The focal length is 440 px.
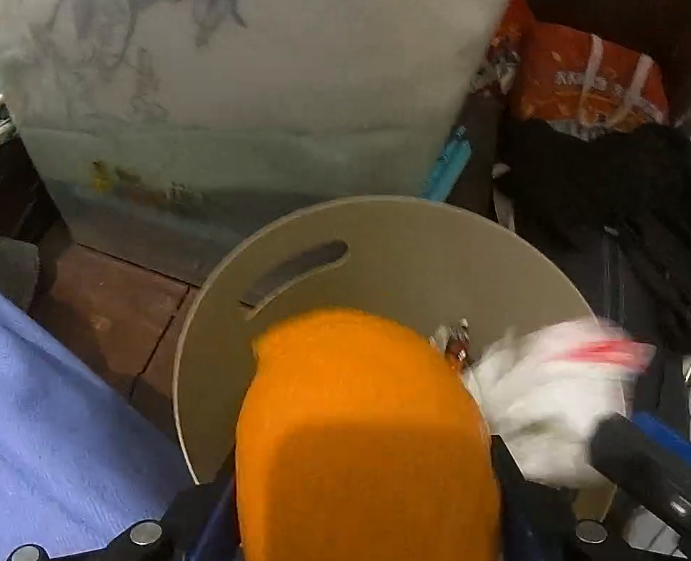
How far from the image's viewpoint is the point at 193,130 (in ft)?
0.855

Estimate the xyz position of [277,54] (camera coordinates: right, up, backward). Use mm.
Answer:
(-36, 119, -206)

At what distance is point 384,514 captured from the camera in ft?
0.261

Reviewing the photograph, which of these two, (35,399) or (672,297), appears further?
(672,297)

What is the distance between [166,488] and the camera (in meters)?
0.134

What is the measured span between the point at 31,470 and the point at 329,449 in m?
0.117

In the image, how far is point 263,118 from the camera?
0.243 meters

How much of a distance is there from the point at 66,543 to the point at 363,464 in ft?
0.356

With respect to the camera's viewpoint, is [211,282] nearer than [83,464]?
No

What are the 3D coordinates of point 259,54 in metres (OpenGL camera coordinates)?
(-0.046, 0.120, -0.208)

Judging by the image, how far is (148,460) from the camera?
144 mm

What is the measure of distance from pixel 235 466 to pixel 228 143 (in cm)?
22.0

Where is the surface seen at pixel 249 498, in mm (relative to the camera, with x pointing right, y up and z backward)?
(-21, -45, -83)

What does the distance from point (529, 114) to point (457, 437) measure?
848 mm

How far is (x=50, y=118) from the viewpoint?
0.941 feet

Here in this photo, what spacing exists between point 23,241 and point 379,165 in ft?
1.455

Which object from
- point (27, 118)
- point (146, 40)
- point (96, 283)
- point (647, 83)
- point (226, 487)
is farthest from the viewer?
point (647, 83)

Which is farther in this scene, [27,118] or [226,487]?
[27,118]

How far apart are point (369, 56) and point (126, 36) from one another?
146 millimetres

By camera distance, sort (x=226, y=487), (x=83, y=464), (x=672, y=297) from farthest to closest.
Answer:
(x=672, y=297) > (x=83, y=464) > (x=226, y=487)

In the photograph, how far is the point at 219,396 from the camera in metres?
0.198

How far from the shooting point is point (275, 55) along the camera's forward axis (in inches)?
8.15

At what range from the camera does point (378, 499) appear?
0.265 feet
